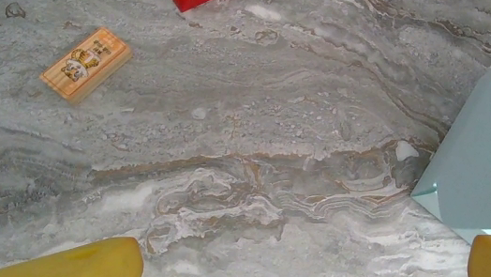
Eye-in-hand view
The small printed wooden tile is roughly 32 mm across.
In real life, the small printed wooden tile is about 59 mm long.
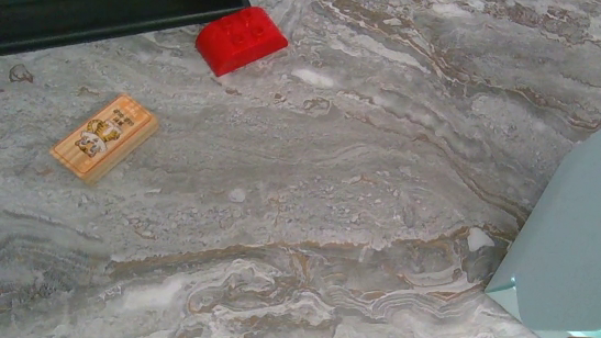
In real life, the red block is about 59 mm long.
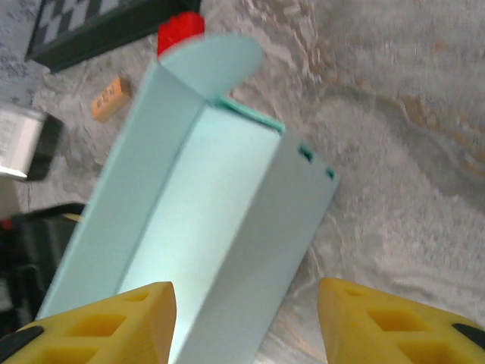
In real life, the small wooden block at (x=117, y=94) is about 66 mm long.
